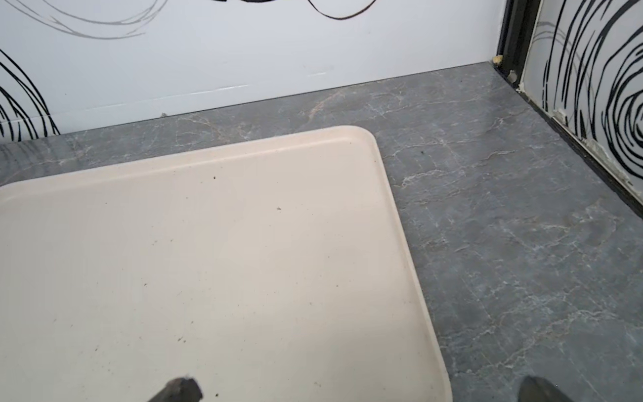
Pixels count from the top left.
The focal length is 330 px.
Q1. Estimate depth: the point at (x=268, y=174).
Options: 83 millimetres | 162 millimetres | 621 millimetres | 317 millimetres
A1. 317 millimetres

Q2. For this image, determine the depth of the point at (x=432, y=311).
Options: 139 millimetres | 97 millimetres | 68 millimetres | 198 millimetres
A2. 198 millimetres

Q3. Out of the point at (x=178, y=106) and the tray located at (x=152, y=270), which is closer in?
Options: the point at (x=178, y=106) | the tray located at (x=152, y=270)
A3. the tray located at (x=152, y=270)

Q4. Which one is less deep in the scene, the point at (x=404, y=355) or the point at (x=212, y=166)?
Options: the point at (x=212, y=166) | the point at (x=404, y=355)
A4. the point at (x=404, y=355)

Q5. At what distance from the camera does the point at (x=328, y=354) appear?
Options: 303 millimetres | 191 millimetres
A5. 191 millimetres

Q6. Need depth of the point at (x=471, y=215) from the camera.
Options: 357 millimetres | 243 millimetres
A6. 243 millimetres

Q7. Based on this photo, what's the distance between the tray located at (x=152, y=270) and the point at (x=178, y=106)?
Options: 278 millimetres | 969 millimetres | 519 millimetres
A7. 278 millimetres

